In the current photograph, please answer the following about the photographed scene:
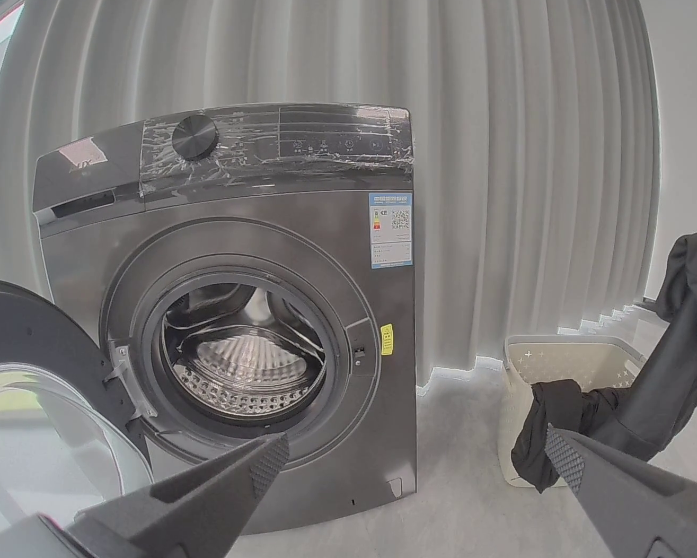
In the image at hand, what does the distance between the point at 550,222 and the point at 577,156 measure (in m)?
0.341

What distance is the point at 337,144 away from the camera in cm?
35.2

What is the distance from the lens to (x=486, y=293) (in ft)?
3.374

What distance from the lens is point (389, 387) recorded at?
0.460 meters

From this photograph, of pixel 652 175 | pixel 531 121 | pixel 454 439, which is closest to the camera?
pixel 454 439

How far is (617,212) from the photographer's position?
1.109 metres

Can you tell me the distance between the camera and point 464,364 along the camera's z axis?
104.6cm

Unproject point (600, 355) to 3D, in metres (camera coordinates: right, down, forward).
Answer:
(0.707, 0.214, 0.553)

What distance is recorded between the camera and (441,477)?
0.604 m

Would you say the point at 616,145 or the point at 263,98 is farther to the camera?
the point at 616,145

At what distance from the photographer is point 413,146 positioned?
37.0 cm

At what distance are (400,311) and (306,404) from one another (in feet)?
0.841

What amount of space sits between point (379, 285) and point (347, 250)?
72 millimetres

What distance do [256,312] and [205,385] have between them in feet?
0.666

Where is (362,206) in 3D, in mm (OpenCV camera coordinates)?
(18, -102, 382)

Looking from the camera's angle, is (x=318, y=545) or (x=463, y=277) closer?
(x=318, y=545)

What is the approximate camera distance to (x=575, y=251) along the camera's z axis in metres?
1.106

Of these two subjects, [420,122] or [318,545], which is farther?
[420,122]

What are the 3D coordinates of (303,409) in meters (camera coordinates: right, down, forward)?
(-0.092, 0.241, 0.490)

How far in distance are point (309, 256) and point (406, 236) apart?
0.144 meters

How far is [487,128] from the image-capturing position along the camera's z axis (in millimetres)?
798

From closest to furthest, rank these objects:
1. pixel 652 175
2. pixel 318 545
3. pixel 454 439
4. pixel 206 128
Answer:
pixel 206 128, pixel 318 545, pixel 454 439, pixel 652 175

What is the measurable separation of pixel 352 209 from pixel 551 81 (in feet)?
3.817
